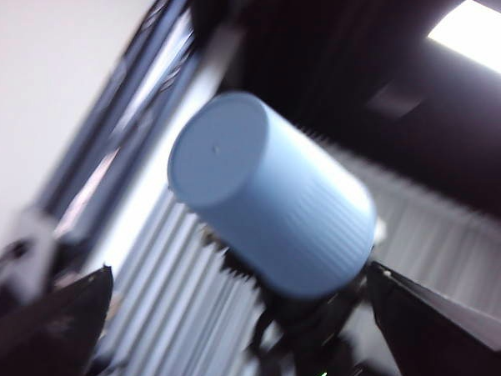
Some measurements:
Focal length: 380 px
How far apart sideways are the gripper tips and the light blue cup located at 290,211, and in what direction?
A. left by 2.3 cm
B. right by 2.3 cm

B. right by 2.3 cm

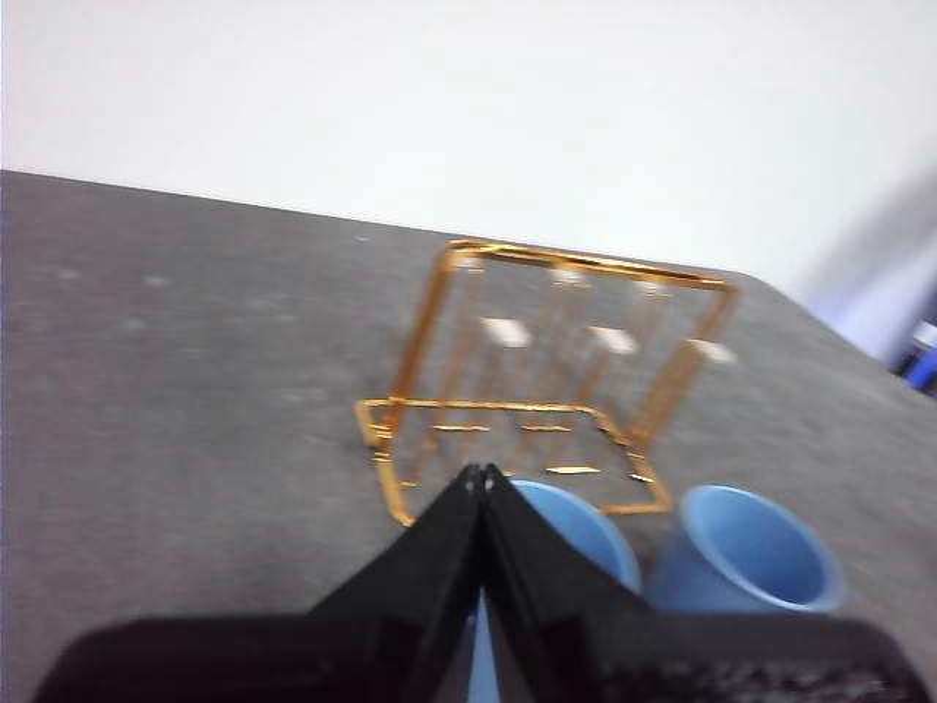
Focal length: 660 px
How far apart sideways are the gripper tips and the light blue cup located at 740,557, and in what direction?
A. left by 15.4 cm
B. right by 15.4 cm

B. right by 15.4 cm

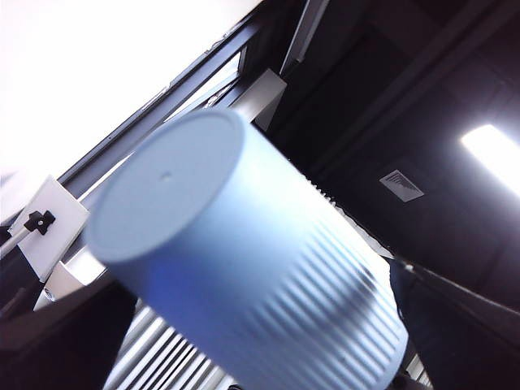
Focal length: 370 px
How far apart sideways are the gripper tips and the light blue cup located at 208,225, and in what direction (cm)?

left by 1.5 cm

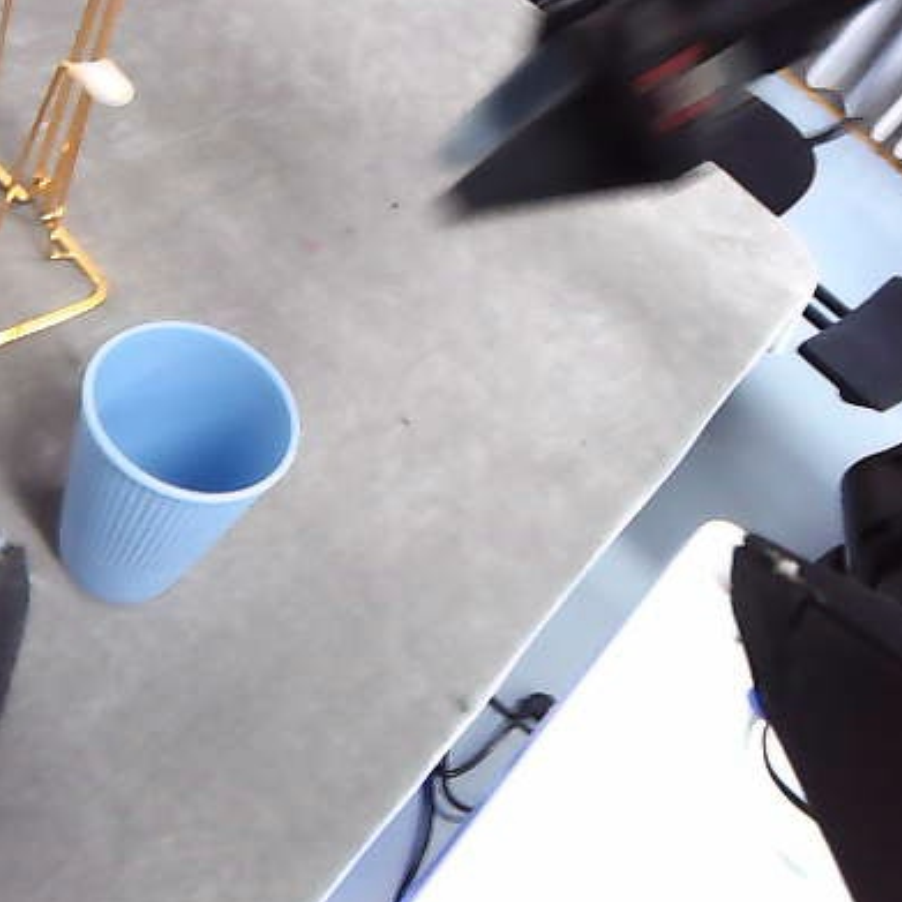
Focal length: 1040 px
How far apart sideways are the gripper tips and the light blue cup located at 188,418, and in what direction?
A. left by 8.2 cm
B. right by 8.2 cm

A. left by 8.2 cm

